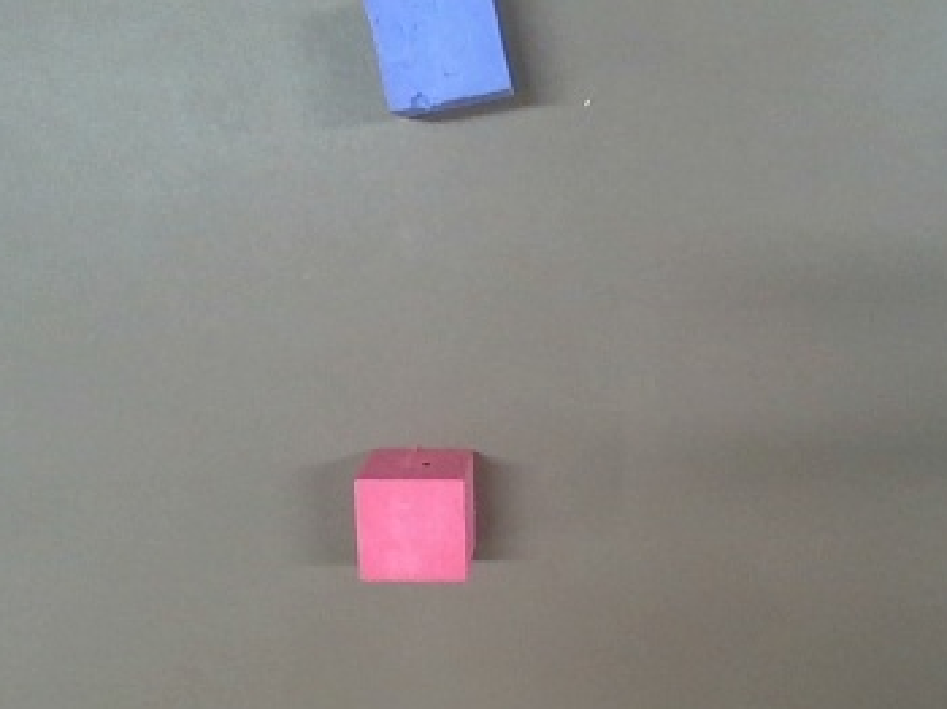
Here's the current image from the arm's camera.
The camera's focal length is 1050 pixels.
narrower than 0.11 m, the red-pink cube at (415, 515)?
yes
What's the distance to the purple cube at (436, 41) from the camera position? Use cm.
approx. 50.8 cm
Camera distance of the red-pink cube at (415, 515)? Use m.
approx. 0.570 m
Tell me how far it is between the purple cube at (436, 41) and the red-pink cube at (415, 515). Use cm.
approx. 24.3 cm
